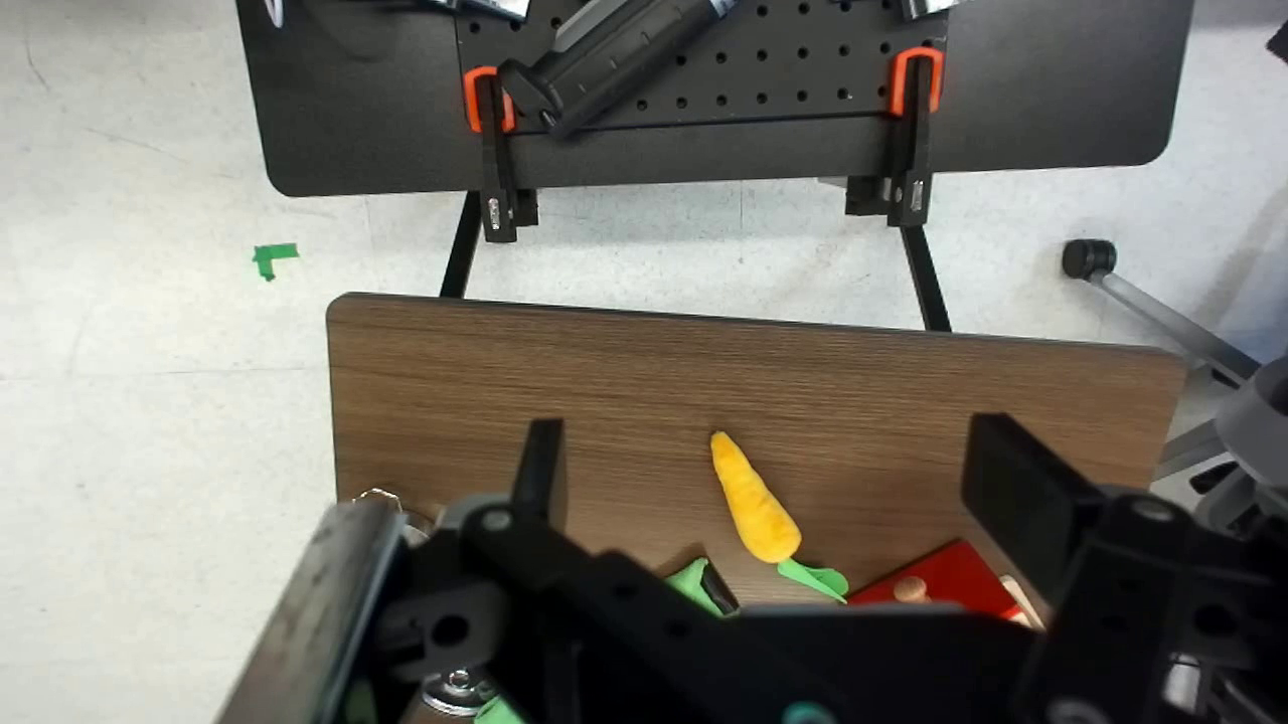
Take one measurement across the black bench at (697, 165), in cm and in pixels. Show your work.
Actual size ≈ 58.3 cm
Edge pixels: (267, 165), (1116, 165)
Size in pixels = 1116 − 267 = 849 px
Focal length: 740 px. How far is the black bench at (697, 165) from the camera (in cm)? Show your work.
Distance from the camera = focal length × actual size / size in pixels = 740 × 58.3 / 849 = 50.8 cm
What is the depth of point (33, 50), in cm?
122.6
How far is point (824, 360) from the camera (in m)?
0.544
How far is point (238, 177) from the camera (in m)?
1.284
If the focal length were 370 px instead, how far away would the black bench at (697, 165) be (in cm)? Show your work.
Distance from the camera = focal length × actual size / size in pixels = 370 × 58.3 / 849 = 25.4 cm
